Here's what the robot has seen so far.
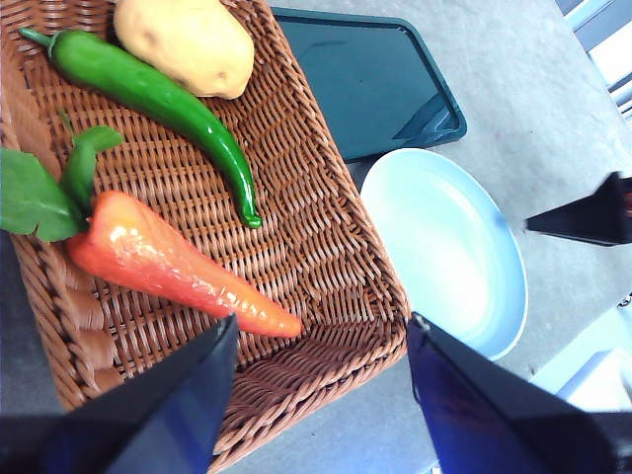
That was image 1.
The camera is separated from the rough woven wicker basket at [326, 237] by 308 mm.
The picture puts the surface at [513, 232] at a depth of 503 mm.
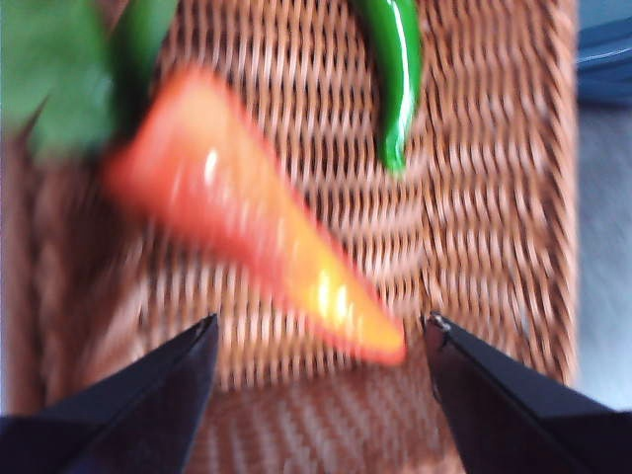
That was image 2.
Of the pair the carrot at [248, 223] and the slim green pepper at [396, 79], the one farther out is the slim green pepper.
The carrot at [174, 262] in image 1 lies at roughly 226 mm from the camera.
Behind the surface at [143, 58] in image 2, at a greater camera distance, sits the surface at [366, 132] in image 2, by 67 mm.
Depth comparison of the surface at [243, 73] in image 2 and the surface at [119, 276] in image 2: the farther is the surface at [243, 73] in image 2.
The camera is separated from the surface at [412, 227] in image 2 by 218 mm.
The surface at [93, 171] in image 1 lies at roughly 211 mm from the camera.
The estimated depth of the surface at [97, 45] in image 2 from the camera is 120 mm.
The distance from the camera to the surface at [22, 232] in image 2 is 113 mm.
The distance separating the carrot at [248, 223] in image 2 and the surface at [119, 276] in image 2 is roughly 56 mm.
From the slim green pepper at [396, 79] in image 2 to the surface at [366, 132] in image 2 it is 26 mm.
